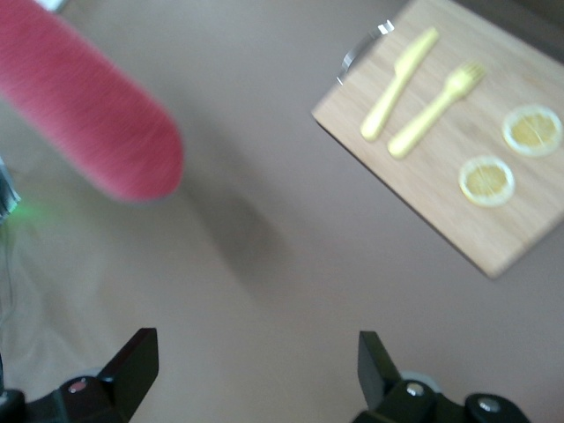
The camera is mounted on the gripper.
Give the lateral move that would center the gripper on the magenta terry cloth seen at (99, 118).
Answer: Should be 15.1 cm left.
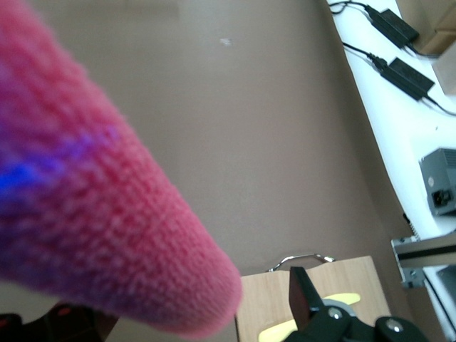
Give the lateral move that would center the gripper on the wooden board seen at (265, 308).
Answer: Should be 6.7 cm right.
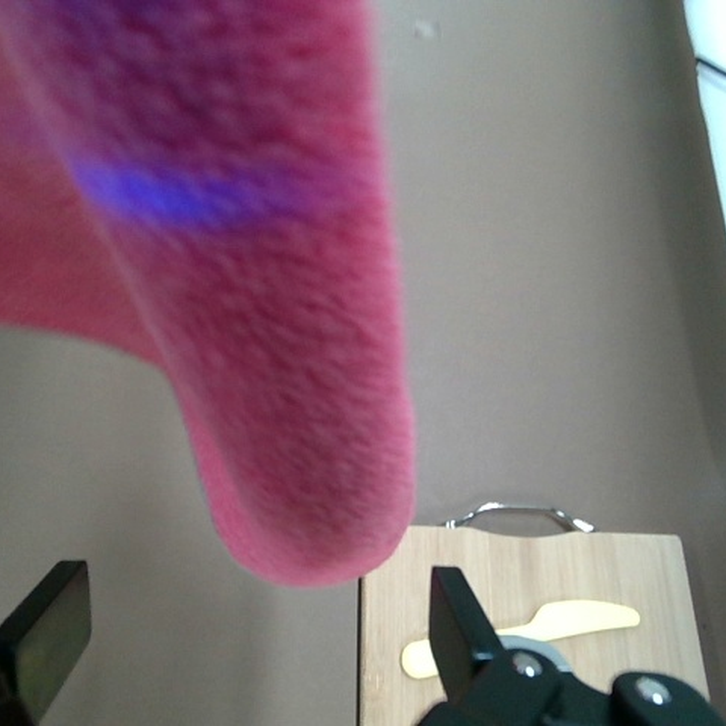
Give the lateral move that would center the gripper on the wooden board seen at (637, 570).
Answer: Should be 25.9 cm right.
